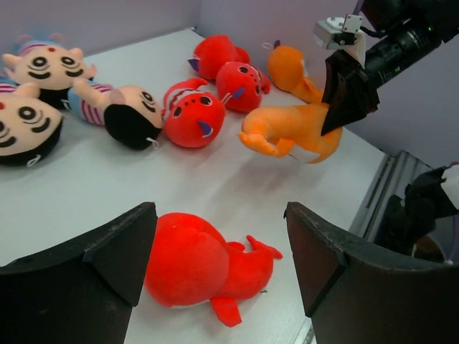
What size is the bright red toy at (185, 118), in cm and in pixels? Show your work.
Physical size ~ 11.5 cm
Edges: (165, 133), (216, 96)
Size in pixels = sqrt((216 - 165)**2 + (133 - 96)**2) = 63 px
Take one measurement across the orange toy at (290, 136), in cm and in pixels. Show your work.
Physical size ~ 8.0 cm
Edges: (290, 106), (290, 155)
Size in pixels = 155 - 106 = 49 px
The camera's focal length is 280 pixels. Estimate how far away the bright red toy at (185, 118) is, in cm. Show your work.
Depth = focal length * physical size / size in pixels = 280 * 11.5 / 63 = 51.1 cm
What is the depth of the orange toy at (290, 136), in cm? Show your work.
Depth = focal length * physical size / size in pixels = 280 * 8.0 / 49 = 45.7 cm
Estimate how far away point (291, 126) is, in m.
0.446
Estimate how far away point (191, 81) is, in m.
0.618
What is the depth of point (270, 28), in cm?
79.2
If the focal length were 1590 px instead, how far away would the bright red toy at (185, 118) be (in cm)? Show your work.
Depth = focal length * physical size / size in pixels = 1590 * 11.5 / 63 = 290.2 cm
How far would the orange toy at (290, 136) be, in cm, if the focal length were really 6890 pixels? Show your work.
Depth = focal length * physical size / size in pixels = 6890 * 8.0 / 49 = 1124.9 cm
